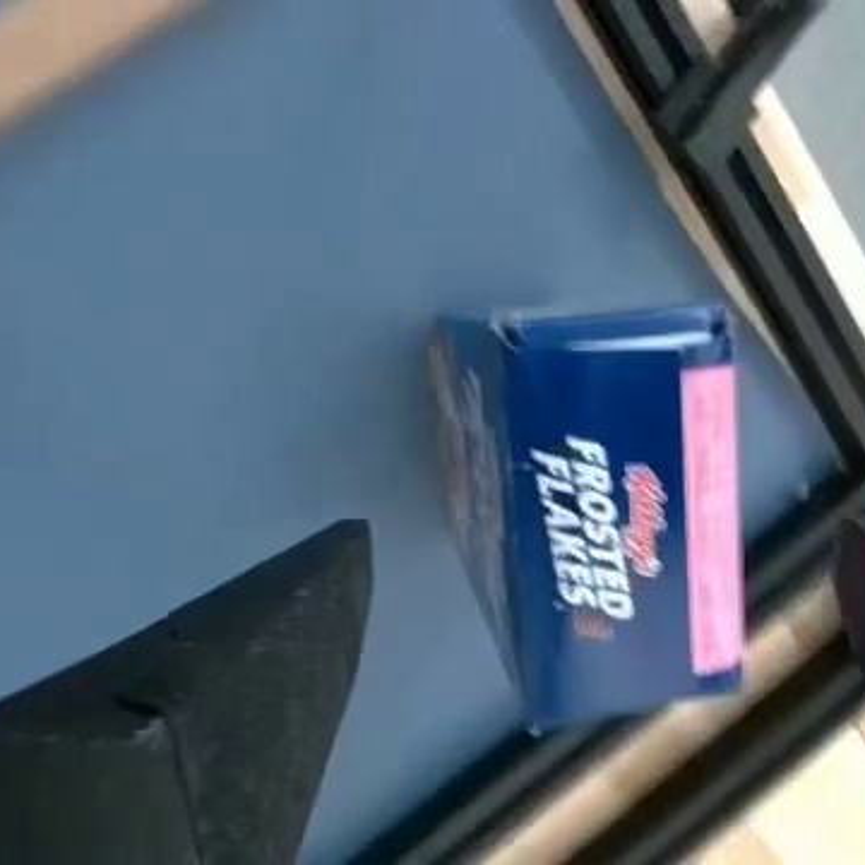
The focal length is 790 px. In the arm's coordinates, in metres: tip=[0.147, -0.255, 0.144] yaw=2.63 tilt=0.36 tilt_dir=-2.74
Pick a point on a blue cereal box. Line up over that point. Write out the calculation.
Blue cereal box: at (601, 510)
Going straight down, the gripper lands at: (576, 528)
Offset right in the picture ≈ 0.004 m
Offset up in the picture ≈ 0.002 m
Picture right, in the arm's axes = (cos(yaw), sin(yaw)) = (cos(2.63), sin(2.63)) = (-0.872, 0.490)
Picture up, in the arm's axes = (-sin(yaw), cos(yaw)) = (-0.490, -0.872)
Move = offset right × picture right + offset up × picture up = 0.004 × (-0.872, 0.490) + 0.002 × (-0.490, -0.872) = (-0.004, 0.000) m
New position = tip + move = (0.147, -0.255) + (-0.004, 0.000) = (0.143, -0.255) m
Distance to move = √((-0.004)² + 0.000²) = 0.004 m
Lined up before the move (within 0.02 m)? 0.004 < 0.02, so yes
